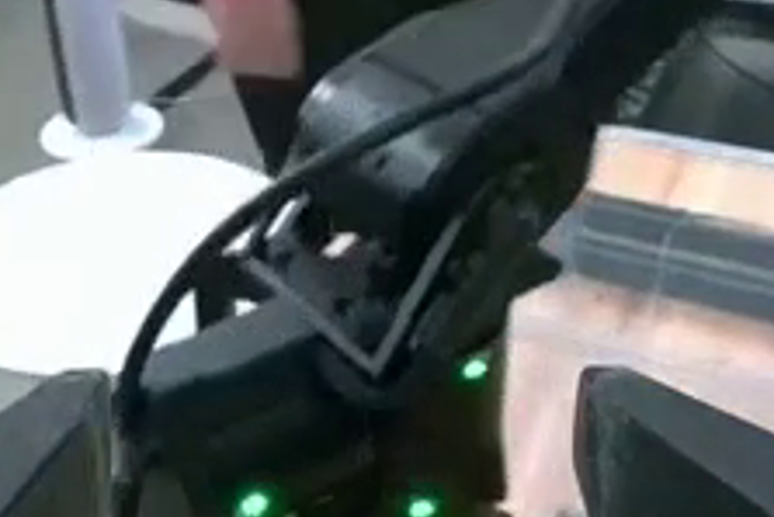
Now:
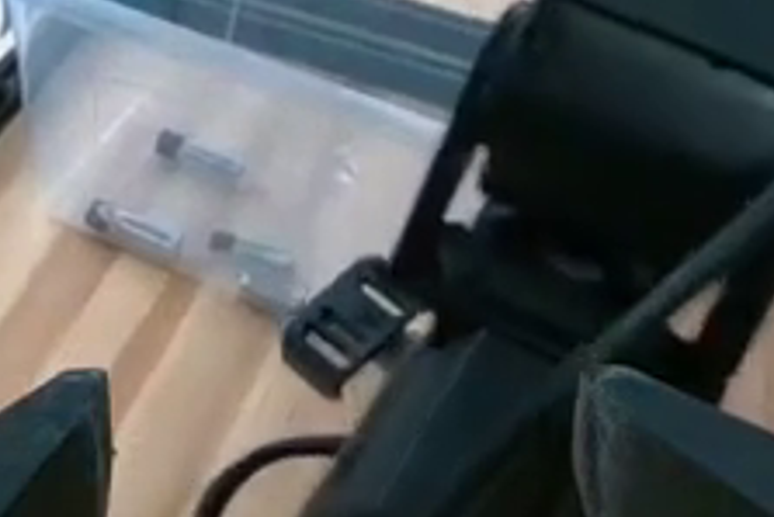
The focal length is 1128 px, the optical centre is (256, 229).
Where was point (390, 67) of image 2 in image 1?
[669, 275]
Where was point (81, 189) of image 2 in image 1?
hidden
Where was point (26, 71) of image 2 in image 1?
hidden
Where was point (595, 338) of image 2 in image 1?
out of view
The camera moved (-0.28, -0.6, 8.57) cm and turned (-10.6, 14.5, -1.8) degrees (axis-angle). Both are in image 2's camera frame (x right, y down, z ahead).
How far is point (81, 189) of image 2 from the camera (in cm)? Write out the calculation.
Same point in image 1: hidden, so can't triangulate
Depth by eye: about 54.9 cm
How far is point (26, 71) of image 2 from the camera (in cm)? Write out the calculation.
Same point in image 1: hidden, so can't triangulate
Depth by eye: about 50.6 cm
